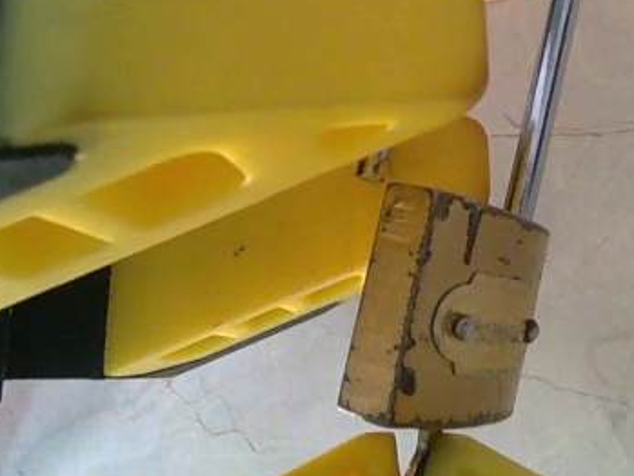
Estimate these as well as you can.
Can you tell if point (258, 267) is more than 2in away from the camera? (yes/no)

yes

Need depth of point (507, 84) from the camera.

The picture puts point (507, 84) at a depth of 6.1in.

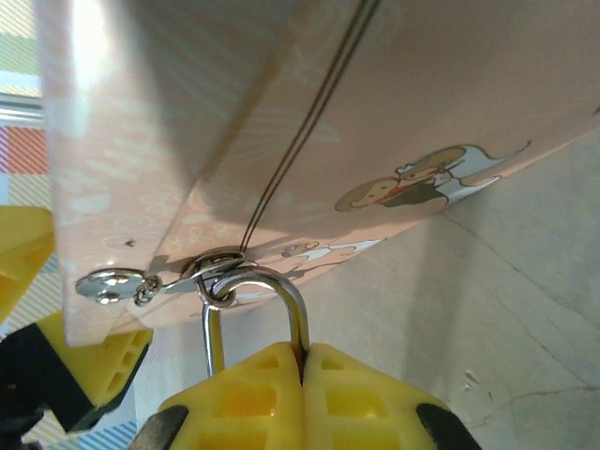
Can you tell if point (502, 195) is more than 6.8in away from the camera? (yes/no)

no

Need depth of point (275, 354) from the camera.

The picture puts point (275, 354) at a depth of 3.3in.

